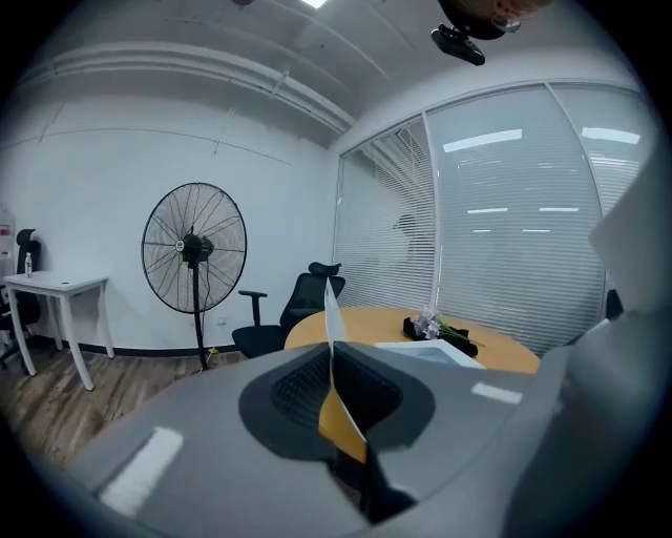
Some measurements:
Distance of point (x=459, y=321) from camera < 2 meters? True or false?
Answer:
True
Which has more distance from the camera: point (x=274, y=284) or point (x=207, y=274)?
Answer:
Point (x=274, y=284)
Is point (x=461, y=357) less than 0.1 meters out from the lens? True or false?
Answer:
False
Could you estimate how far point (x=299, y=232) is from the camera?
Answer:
1.80 meters
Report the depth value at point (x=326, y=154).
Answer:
2.00 meters
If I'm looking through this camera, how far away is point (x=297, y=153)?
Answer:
1.74 meters
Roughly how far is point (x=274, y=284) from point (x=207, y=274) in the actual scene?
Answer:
0.80 meters
